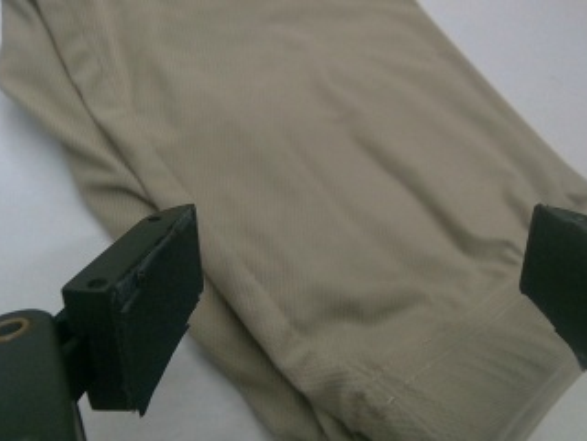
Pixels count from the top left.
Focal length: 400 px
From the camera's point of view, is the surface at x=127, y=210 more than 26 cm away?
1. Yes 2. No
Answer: 2
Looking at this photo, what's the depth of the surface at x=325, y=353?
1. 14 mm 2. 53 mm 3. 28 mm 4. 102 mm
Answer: 4
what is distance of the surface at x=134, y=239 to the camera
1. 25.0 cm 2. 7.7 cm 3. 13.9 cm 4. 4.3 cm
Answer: 2
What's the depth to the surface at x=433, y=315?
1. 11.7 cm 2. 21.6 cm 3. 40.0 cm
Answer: 1
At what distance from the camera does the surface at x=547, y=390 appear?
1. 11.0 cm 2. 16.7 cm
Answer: 1
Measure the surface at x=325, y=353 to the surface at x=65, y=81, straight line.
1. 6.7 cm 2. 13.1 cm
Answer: 2
